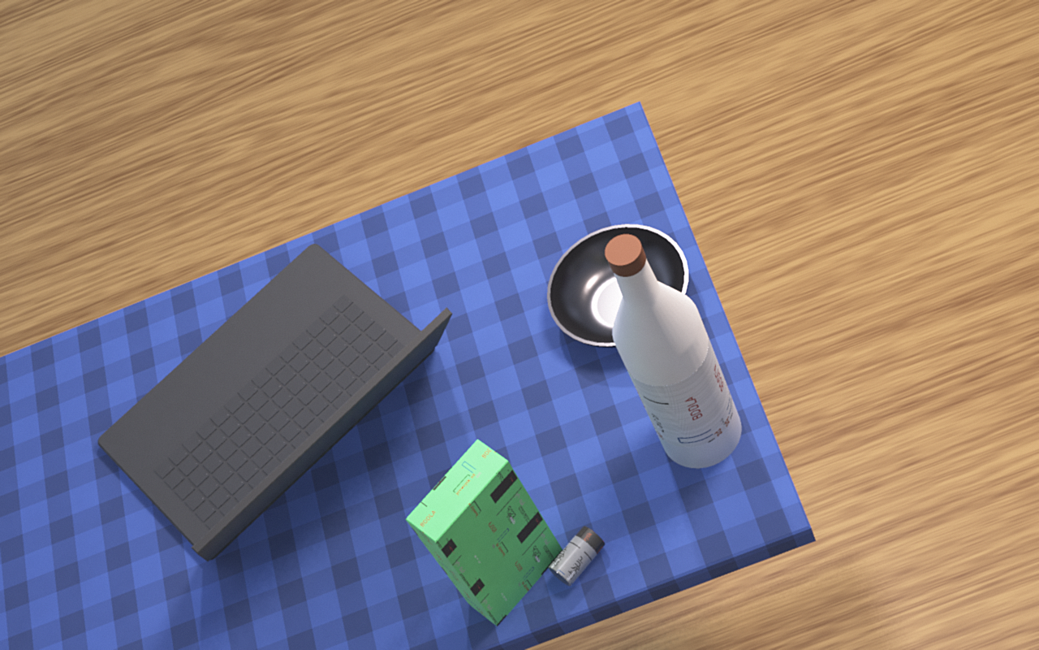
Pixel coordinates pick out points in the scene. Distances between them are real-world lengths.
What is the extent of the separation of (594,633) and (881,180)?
787 mm

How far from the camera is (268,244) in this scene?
295.7cm

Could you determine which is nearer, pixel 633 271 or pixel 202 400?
pixel 633 271

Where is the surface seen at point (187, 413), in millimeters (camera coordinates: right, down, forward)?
(-341, 91, 1898)

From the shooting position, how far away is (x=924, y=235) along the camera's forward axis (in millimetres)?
2607

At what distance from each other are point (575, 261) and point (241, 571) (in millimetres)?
446

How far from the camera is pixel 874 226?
263.9 cm

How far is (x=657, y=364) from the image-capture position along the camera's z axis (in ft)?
5.106

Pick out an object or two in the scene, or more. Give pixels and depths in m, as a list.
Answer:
- bottle [671, 362]: 1.557 m
- battery [576, 556]: 1.664 m

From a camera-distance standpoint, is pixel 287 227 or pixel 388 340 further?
pixel 287 227

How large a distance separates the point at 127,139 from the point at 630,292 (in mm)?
1862

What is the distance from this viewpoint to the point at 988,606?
2.288 meters

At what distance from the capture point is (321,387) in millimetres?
1864

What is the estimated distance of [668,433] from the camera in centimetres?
166.1

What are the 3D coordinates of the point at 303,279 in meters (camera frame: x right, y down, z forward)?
(-0.228, -0.048, 1.950)

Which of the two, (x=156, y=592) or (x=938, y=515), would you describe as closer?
(x=156, y=592)

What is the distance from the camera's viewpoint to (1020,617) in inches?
89.32

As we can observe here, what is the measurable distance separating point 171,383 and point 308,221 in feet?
3.470
